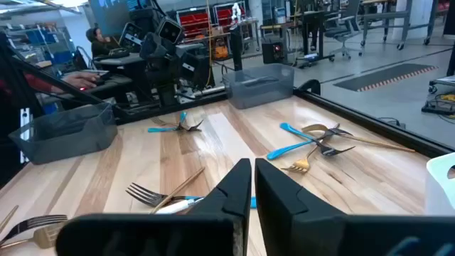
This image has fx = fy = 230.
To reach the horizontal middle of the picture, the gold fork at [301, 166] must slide left.
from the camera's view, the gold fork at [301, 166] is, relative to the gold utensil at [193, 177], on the right.
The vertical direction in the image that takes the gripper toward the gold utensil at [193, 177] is down.
